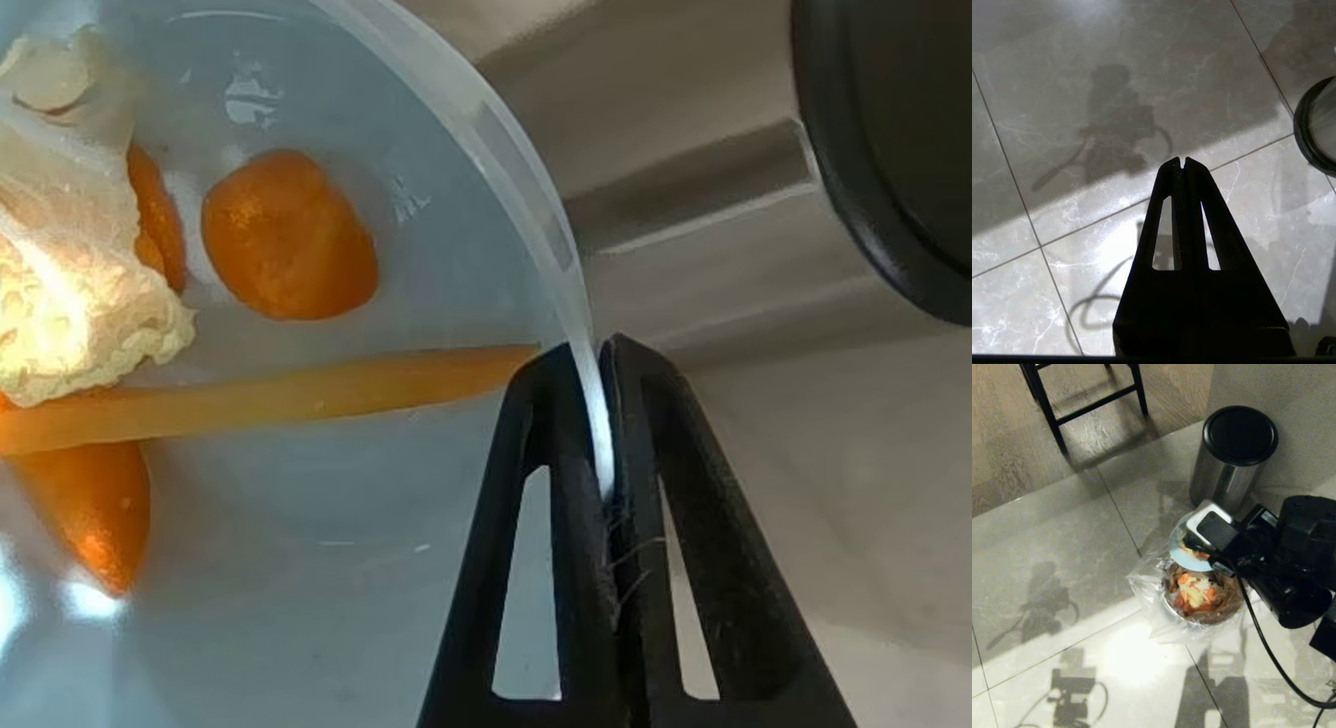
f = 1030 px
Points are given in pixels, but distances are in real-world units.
How far would I have to move to get from the spot at pixel column 316, row 510 to the spot at pixel column 839, row 48 in a straight line? No need to be exact. Tell me briefly.
About 0.29 metres apart.
Find the distance between the spot at pixel column 470, row 414 and the spot at pixel column 382, row 328. No need to be exact. Answer in a sentence.
That's roughly 0.02 metres.
Give the 3D distance separating the spot at pixel column 879, row 184 and the spot at pixel column 854, row 482. No need to be exact. Tell me briefly.
approx 0.22 metres
